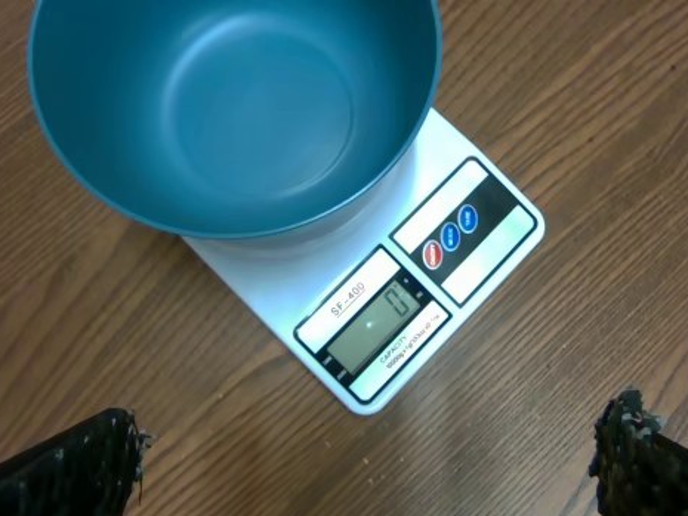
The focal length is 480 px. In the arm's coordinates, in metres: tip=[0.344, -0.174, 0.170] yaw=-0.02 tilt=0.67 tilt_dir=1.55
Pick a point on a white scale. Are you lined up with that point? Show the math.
White scale: at (363, 293)
Where the gripper would land if lowered straight down: (369, 395)
Gap right in the image ≈ -0.004 m
Gap up in the image ≈ 0.053 m
Image right, in the arm's axes = (cos(yaw), sin(yaw)) = (cos(-0.02), sin(-0.02)) = (1.000, -0.020)
Image up, in the arm's axes = (-sin(yaw), cos(yaw)) = (0.020, 1.000)
Move = gap right × image right + gap up × image up = -0.004 × (1.000, -0.020) + 0.053 × (0.020, 1.000) = (-0.003, 0.053) m
Goal = tip + move = (0.344, -0.174) + (-0.003, 0.053) = (0.341, -0.121) m
Distance to move = √((-0.003)² + 0.053²) = 0.053 m
Lined up (within 0.02 m)? 0.053 ≥ 0.02, so no
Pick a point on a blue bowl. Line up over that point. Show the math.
Blue bowl: at (231, 110)
Where the gripper would land if lowered straight down: (369, 395)
Gap right in the image ≈ -0.076 m
Gap up in the image ≈ 0.148 m
Image right, in the arm's axes = (cos(yaw), sin(yaw)) = (cos(-0.02), sin(-0.02)) = (1.000, -0.020)
Image up, in the arm's axes = (-sin(yaw), cos(yaw)) = (0.020, 1.000)
Move = gap right × image right + gap up × image up = -0.076 × (1.000, -0.020) + 0.148 × (0.020, 1.000) = (-0.073, 0.150) m
Goal = tip + move = (0.344, -0.174) + (-0.073, 0.150) = (0.271, -0.024) m
Distance to move = √((-0.073)² + 0.150²) = 0.167 m
Lined up before moving (within 0.02 m)? 0.167 ≥ 0.02, so no
